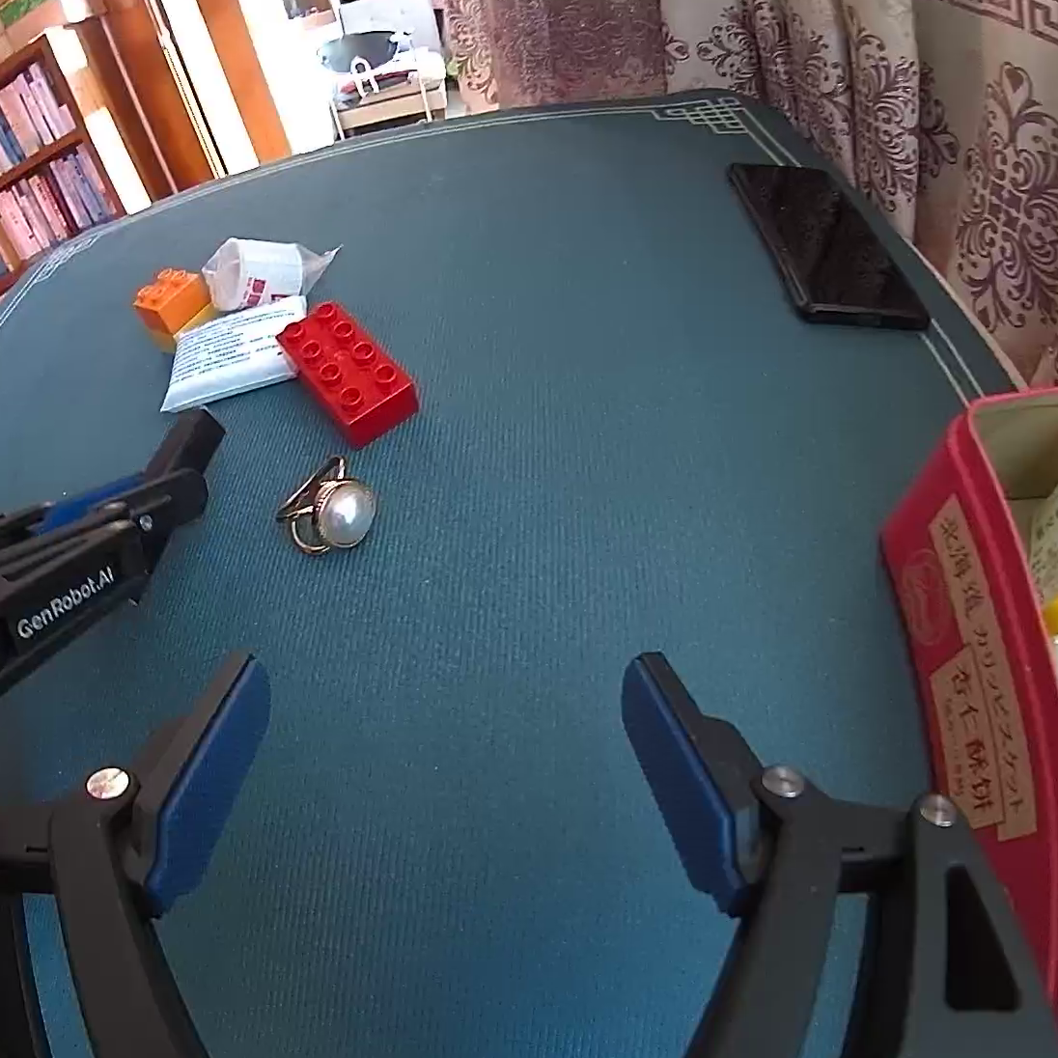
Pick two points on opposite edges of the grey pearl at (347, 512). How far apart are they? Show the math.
Real size ≈ 2.3 cm
Opposite edges: (333, 545), (361, 481)
Size in the image = √((361 − 333)² + (545 − 481)²) = 70 px
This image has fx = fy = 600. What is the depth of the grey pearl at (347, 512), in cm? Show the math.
Depth = focal length × real size ÷ size in the image = 600 × 2.3 ÷ 70 = 19.7 cm
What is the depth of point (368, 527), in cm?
20.2
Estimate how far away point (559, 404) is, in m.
0.228
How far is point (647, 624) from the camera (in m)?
0.170
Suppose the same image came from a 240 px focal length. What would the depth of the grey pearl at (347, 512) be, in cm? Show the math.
Depth = focal length × real size ÷ size in the image = 240 × 2.3 ÷ 70 = 7.9 cm
